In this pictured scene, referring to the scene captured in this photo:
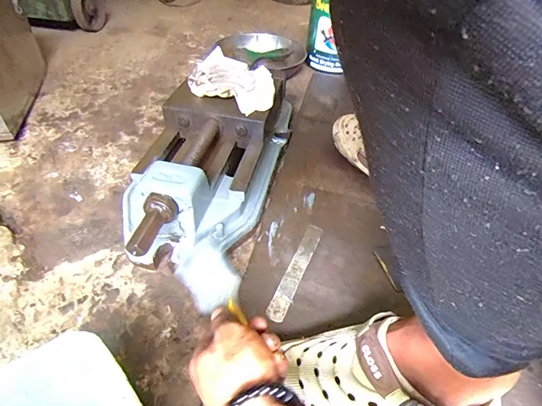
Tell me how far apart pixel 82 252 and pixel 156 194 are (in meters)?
0.186

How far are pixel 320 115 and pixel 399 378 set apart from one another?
22.94 inches

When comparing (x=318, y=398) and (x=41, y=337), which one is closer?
(x=318, y=398)

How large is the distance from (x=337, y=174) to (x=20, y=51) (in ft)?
2.660

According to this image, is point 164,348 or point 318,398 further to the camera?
point 164,348

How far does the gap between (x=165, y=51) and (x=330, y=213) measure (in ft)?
2.583

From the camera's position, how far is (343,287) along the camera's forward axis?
0.459m

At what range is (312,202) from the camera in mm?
562

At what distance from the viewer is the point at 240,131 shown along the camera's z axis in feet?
1.833

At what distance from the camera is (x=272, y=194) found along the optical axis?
579mm

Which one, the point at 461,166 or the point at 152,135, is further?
the point at 152,135

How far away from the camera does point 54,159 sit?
2.161 feet

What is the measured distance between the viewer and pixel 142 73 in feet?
3.037

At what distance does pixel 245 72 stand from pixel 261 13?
87.1 centimetres

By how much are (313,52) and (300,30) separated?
388 millimetres

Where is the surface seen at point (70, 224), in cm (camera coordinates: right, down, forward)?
(-32.1, 3.5, 53.4)

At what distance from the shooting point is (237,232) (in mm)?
484

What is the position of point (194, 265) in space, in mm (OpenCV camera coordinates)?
(-86, 70, 375)

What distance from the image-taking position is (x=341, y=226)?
0.534 metres

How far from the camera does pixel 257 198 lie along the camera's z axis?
20.89 inches

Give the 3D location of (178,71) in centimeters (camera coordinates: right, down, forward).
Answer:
(-26.0, -37.1, 93.3)

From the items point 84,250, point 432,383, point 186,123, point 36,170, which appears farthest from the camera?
point 36,170

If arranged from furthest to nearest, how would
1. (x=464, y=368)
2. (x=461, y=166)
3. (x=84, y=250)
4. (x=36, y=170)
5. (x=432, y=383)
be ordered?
(x=36, y=170)
(x=84, y=250)
(x=432, y=383)
(x=464, y=368)
(x=461, y=166)
